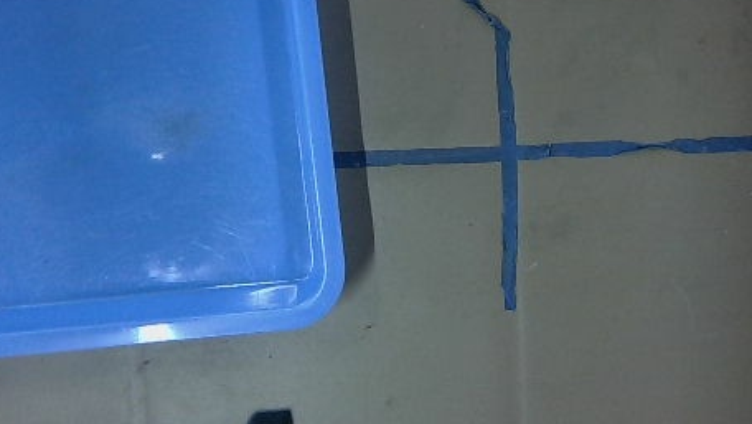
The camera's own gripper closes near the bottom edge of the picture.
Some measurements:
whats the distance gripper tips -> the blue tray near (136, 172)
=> about 397 mm
